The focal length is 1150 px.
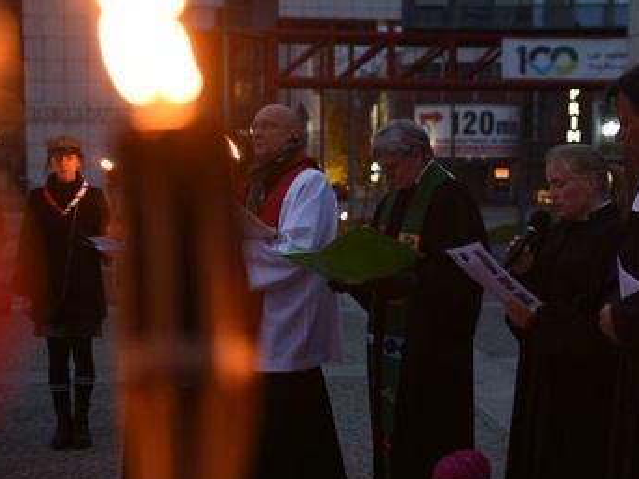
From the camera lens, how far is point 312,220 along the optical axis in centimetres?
539

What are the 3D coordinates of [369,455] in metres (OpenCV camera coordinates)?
(0.31, 1.32, 7.03)

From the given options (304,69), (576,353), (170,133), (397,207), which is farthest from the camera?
(304,69)

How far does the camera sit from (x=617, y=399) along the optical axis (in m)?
3.93

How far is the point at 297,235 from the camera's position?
5.36 metres

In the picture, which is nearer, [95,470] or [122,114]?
[122,114]

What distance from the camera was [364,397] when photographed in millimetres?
8661

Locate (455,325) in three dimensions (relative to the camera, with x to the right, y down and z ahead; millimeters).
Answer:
(587, 370, 4945)

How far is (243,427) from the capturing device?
5470 millimetres

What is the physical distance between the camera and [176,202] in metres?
1.48

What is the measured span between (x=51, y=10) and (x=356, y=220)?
49.8 feet

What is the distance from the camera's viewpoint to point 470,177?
212ft

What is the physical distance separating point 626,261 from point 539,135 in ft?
192

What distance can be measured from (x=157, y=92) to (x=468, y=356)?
363 centimetres

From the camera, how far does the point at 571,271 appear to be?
14.2 feet

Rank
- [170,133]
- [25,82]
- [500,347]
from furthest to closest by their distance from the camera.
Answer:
[25,82]
[500,347]
[170,133]

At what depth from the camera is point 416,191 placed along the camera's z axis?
5046 mm

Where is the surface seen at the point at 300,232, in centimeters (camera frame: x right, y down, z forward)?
(-8, -3, 536)

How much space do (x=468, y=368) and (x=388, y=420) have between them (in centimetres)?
43

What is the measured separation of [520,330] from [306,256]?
88cm

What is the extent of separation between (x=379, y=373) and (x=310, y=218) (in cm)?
79

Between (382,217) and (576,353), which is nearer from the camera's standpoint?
(576,353)

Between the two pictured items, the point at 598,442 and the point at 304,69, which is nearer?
the point at 598,442
